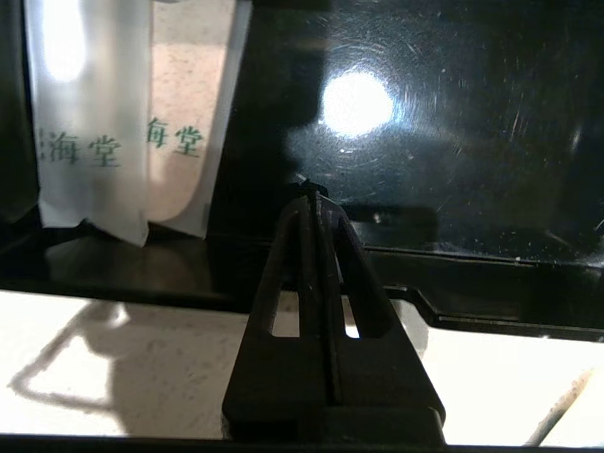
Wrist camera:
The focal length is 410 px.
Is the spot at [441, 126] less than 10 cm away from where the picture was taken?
No

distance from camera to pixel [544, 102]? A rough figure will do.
It's roughly 16 cm from the lens.

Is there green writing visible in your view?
Yes, there are green characters printed on the wrappers.

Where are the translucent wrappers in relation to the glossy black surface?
The translucent wrappers are lying on the left part of the glossy black surface.

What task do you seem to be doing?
You seem to be reaching your gripper over a glossy black surface with wrappers on it, but the exact task isn't clear.

